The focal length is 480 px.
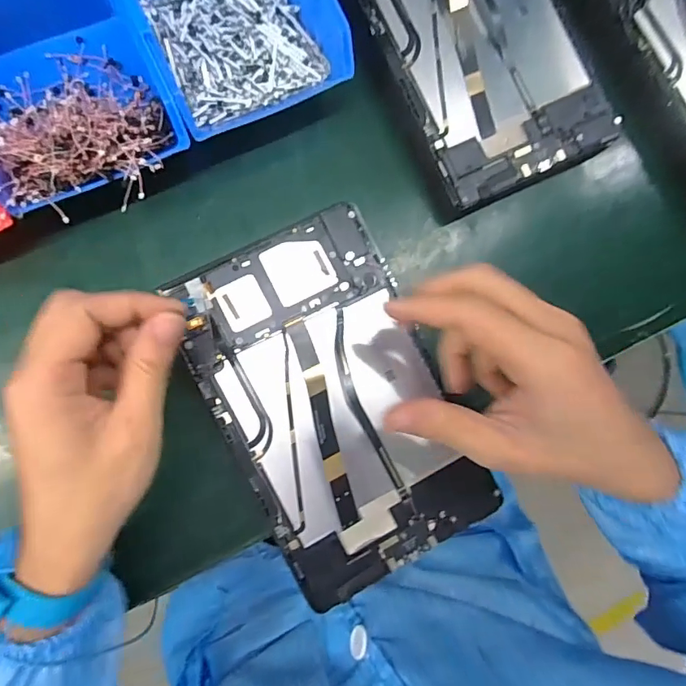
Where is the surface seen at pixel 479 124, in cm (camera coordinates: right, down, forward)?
(10.2, -16.2, 35.7)

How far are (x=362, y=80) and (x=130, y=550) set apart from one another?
15.35 inches

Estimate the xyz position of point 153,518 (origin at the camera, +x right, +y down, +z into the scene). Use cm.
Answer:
(-14.4, 13.3, 36.3)

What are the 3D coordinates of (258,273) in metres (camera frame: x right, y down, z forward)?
(-0.058, -0.048, 0.332)

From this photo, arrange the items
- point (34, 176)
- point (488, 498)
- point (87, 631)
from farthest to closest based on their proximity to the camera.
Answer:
1. point (488, 498)
2. point (34, 176)
3. point (87, 631)

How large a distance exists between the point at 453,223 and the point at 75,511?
0.311m

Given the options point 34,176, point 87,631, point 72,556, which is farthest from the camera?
point 34,176

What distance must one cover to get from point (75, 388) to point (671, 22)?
500 millimetres

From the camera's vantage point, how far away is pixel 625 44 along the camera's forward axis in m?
0.377

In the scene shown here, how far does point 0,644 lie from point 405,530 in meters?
0.228

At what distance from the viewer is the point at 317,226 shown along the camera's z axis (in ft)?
1.107

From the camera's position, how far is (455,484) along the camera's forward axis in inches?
13.24

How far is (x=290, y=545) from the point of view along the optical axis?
1.048ft

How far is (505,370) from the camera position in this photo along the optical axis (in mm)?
223

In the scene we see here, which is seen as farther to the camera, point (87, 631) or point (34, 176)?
point (34, 176)

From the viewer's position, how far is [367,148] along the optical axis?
0.372 meters

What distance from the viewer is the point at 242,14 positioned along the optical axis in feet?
1.145

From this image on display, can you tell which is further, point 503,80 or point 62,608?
point 503,80

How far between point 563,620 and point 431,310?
0.305m

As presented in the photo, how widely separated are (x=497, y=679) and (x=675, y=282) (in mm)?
327

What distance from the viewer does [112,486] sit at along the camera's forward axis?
0.227m

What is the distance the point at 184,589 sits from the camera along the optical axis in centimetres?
50.3
